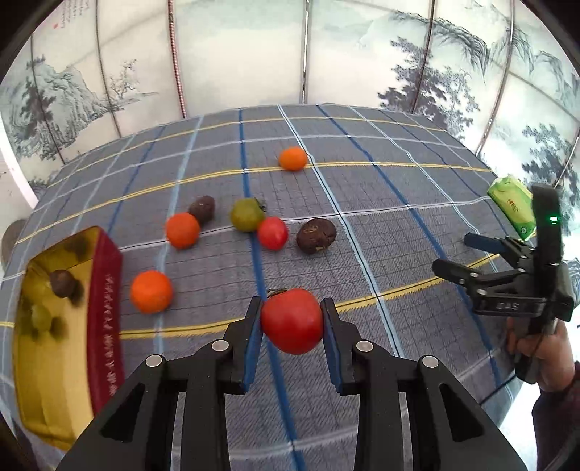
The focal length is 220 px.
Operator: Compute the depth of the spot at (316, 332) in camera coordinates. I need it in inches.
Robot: ~3.8 inches
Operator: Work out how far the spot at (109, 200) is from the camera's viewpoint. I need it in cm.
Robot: ~27.5 centimeters
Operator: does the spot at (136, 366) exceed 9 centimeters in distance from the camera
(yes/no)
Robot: Yes
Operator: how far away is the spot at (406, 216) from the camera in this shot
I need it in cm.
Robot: ~25.8 centimeters
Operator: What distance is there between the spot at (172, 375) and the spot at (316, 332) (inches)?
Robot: ~2.6 inches
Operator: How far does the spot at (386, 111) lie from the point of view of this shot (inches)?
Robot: ~21.9 inches
